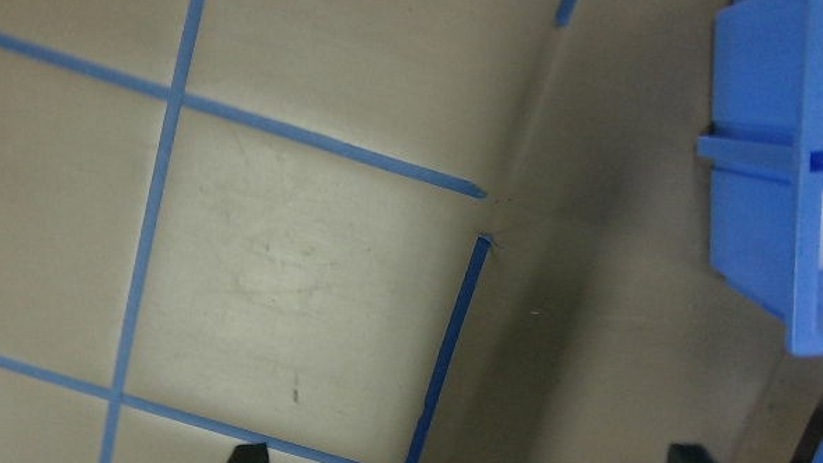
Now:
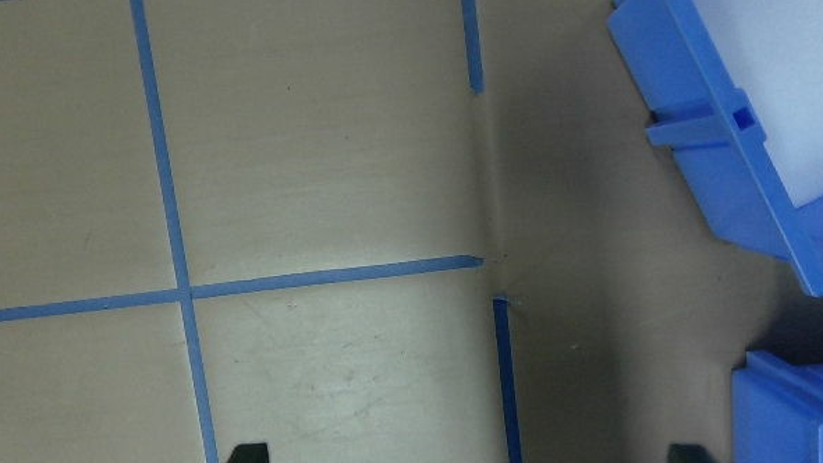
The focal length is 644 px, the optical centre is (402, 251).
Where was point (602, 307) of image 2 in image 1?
[577, 287]
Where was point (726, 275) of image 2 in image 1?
[702, 305]
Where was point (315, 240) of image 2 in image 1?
[331, 102]
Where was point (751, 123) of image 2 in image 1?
[821, 169]
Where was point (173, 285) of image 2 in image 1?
[167, 81]
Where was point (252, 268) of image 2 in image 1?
[256, 102]
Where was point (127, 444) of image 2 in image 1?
[55, 224]
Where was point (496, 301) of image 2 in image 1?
[480, 240]
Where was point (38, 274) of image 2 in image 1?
[26, 9]
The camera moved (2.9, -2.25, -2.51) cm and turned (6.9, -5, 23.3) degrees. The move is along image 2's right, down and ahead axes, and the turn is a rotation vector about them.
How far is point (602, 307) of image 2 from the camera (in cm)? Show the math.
Match in image 1: (577, 287)
Lens distortion: small
With the camera's turn undone = (577, 287) rotated by (-6.9, 5, -23.3) degrees = (655, 279)
Shift in x = 655 - 602 = 53 px
Pixels from centre = 655 - 402 = 253 px
Depth = (focal length * move right - pixels from centre * move ahead) / shift = (644 * 2.9 - 253 * (-2.51)) / 53 = (1867.6 - (-635.03)) / 53 = 2502.63 / 53 = 47.2 cm
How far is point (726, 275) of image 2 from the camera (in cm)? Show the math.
Match in image 1: (702, 305)
Lens distortion: small
With the camera's turn undone = (702, 305) rotated by (-6.9, 5, -23.3) degrees = (787, 244)
Shift in x = 787 - 726 = 61 px
Pixels from centre = 787 - 402 = 385 px
Depth = (focal length * move right - pixels from centre * move ahead) / shift = (644 * 2.9 - 385 * (-2.51)) / 61 = (1867.6 - (-966.35)) / 61 = 2833.95 / 61 = 46.5 cm
